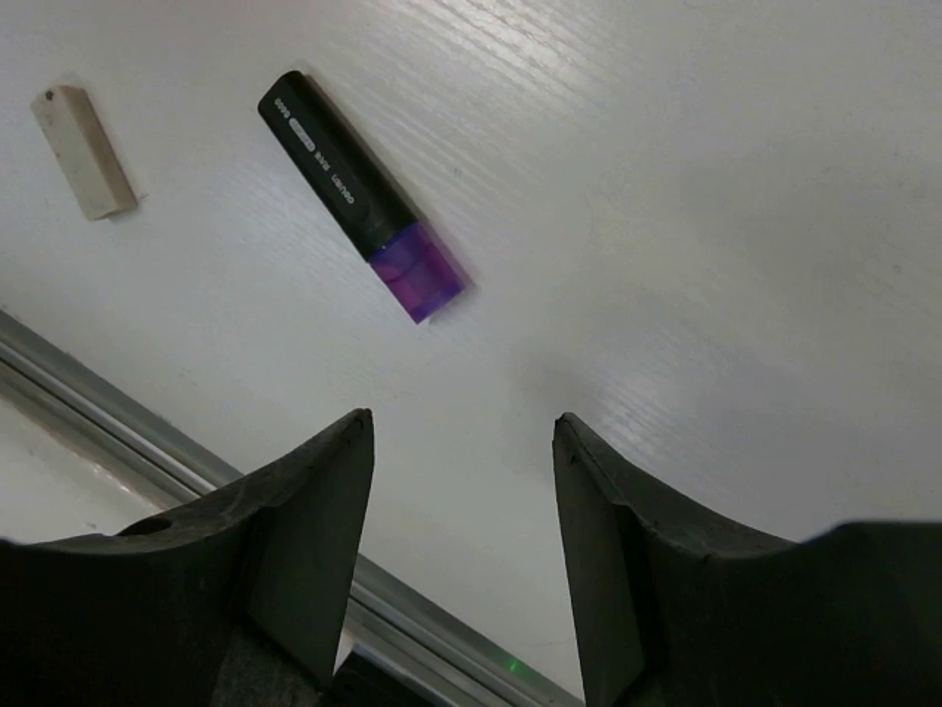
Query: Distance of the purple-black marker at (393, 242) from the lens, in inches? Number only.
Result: 8.7
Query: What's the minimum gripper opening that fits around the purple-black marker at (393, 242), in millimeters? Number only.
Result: 25
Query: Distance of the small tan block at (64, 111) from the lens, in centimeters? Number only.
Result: 24.4
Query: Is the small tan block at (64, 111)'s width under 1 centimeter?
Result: Nope.
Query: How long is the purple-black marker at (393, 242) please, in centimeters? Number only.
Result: 10.4
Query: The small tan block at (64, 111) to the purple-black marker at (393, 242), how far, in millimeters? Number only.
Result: 159
